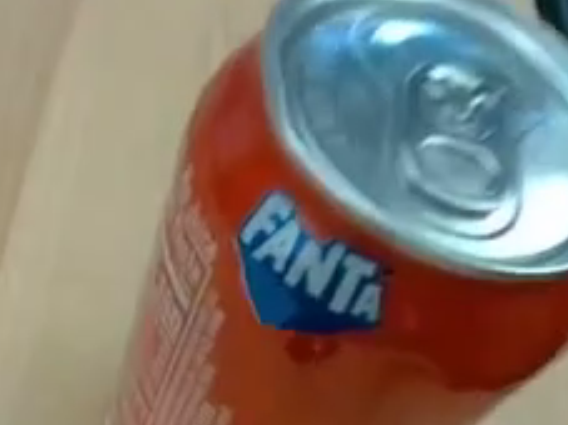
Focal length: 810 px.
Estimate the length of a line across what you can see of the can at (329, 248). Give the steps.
Real span ≈ 5.4 cm
Endpoints: (186, 134), (507, 389)
Span in pixels = √((507 - 186)² + (389 - 134)²) = 410 px
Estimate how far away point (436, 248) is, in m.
0.094
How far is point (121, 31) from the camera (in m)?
0.274
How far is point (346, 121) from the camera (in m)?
0.099
